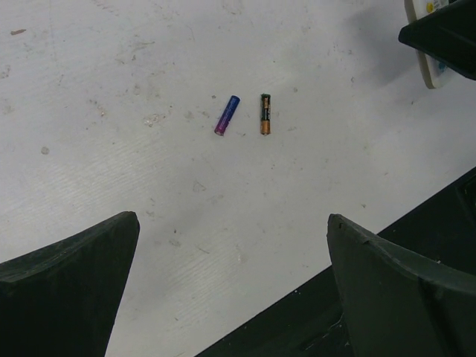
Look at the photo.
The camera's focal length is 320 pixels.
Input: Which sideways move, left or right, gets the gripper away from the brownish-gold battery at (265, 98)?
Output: left
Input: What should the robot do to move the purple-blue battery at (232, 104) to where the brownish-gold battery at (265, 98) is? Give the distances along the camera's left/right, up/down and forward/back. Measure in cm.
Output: 3.4 to the right, 0.9 up and 1.1 forward
